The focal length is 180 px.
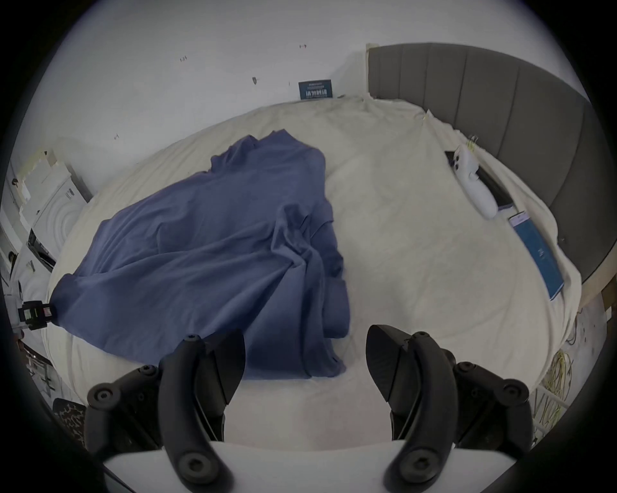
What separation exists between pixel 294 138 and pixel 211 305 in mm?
335

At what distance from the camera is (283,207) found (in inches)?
9.22

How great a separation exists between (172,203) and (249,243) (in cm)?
19.3

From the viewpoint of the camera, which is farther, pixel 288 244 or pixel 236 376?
pixel 288 244

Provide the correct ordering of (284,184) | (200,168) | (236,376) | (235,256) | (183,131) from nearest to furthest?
(236,376), (235,256), (284,184), (200,168), (183,131)

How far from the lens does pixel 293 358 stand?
14.3cm

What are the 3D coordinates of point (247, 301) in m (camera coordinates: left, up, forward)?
(0.064, -0.057, 0.179)

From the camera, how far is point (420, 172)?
23.8 centimetres

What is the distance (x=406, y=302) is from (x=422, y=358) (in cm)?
8.7

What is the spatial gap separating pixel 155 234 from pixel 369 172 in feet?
1.143

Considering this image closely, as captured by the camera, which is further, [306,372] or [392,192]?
[392,192]

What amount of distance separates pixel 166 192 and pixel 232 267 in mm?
266

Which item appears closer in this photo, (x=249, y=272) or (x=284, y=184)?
(x=249, y=272)

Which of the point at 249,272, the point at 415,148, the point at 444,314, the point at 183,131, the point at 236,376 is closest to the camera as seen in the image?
the point at 236,376

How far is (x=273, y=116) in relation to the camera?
533 mm

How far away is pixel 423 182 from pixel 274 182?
223mm

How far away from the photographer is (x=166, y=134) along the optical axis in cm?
72.9

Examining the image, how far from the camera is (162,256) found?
0.232 m

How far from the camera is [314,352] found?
144 millimetres

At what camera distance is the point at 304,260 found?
0.192 meters

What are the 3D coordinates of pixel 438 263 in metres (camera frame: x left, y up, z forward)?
(-0.133, -0.017, 0.157)

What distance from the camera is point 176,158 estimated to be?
461 millimetres

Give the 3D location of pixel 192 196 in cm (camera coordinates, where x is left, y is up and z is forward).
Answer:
(20.3, 8.8, 26.9)
